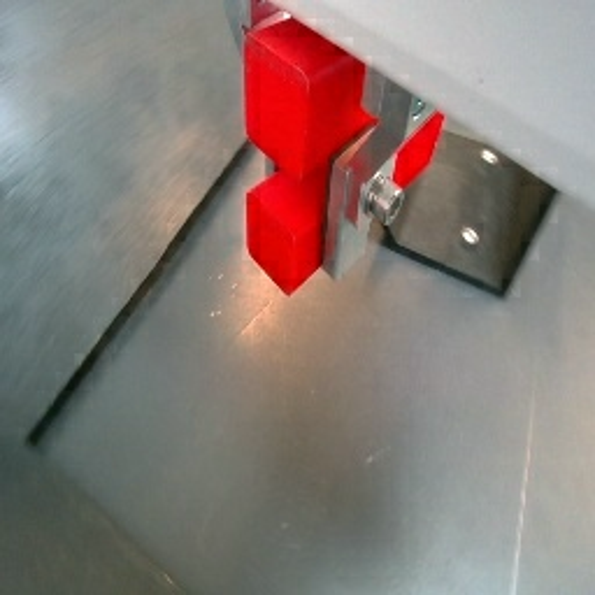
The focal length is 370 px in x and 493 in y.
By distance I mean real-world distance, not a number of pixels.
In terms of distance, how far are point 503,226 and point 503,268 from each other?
0.108 ft

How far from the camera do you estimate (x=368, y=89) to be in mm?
105

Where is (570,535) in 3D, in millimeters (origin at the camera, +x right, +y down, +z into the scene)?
(138, 87, 178)

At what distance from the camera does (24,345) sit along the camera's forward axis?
208mm

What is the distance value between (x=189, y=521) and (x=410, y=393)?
0.135m

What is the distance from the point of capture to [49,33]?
23.8cm

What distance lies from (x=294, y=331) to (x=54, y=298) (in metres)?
0.148

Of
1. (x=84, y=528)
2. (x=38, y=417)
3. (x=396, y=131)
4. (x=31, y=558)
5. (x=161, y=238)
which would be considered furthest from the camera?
(x=161, y=238)

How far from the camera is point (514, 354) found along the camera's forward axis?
0.225 meters

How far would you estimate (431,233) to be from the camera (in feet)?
0.871

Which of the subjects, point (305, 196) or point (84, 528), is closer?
point (305, 196)

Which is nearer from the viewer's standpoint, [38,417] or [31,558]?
[31,558]

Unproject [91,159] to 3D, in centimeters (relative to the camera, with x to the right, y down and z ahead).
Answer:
(-13.4, -7.1, 24.3)

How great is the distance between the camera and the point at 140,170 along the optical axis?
26.2 cm

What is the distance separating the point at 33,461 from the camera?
0.193m

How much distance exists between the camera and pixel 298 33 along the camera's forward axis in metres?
0.101

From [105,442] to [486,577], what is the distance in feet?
0.682

